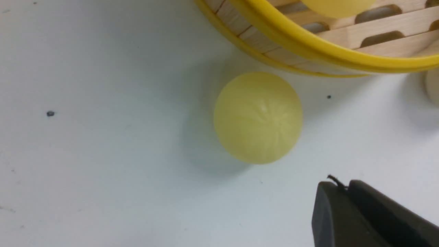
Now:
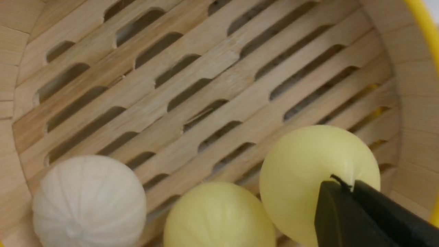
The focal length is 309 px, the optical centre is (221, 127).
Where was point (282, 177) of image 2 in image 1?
out of view
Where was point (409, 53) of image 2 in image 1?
out of view
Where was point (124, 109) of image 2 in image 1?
out of view
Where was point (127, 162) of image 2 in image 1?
out of view
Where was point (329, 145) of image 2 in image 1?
out of view
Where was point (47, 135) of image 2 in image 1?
out of view
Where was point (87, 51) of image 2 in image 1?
out of view
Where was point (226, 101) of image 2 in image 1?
out of view
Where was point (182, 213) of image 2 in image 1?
out of view
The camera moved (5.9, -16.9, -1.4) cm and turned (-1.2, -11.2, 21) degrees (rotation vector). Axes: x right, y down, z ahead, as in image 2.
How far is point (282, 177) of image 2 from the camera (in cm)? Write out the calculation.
Same point in image 1: out of view, so can't triangulate
Estimated depth ≈ 12.5 cm
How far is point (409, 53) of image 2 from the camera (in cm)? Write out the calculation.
Same point in image 1: out of view, so can't triangulate
Estimated depth ≈ 15.0 cm
